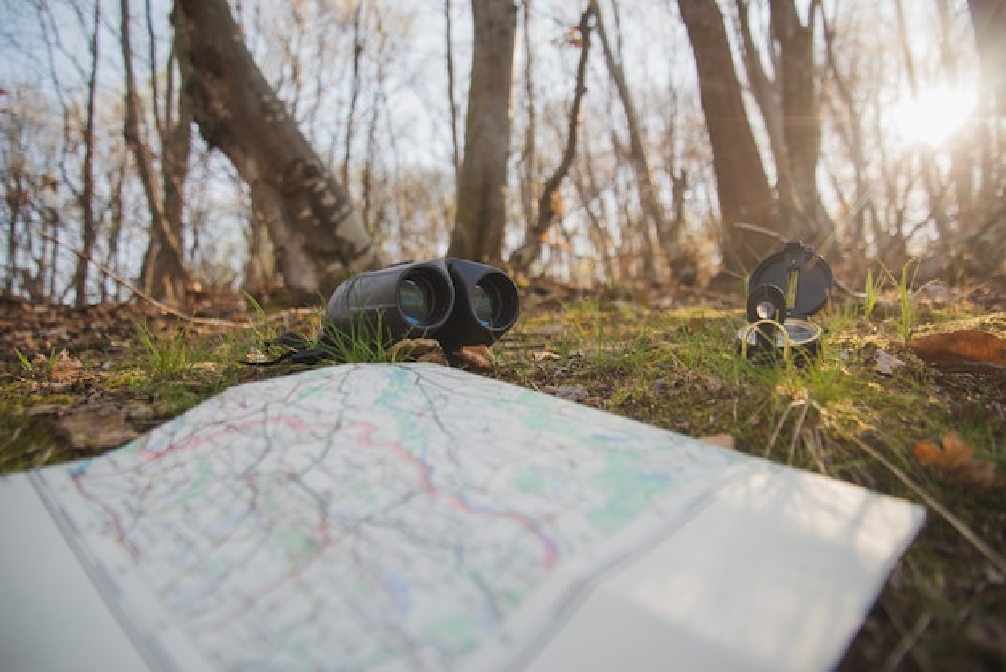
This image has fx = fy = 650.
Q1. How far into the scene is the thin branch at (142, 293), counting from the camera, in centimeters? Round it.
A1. The depth is 70cm.

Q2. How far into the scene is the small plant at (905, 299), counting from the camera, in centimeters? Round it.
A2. The depth is 45cm.

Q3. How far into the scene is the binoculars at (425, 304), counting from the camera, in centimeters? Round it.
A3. The depth is 46cm.

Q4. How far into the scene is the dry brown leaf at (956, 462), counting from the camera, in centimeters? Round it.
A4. The depth is 29cm.

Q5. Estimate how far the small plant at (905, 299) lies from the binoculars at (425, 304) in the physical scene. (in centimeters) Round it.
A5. Roughly 33cm.

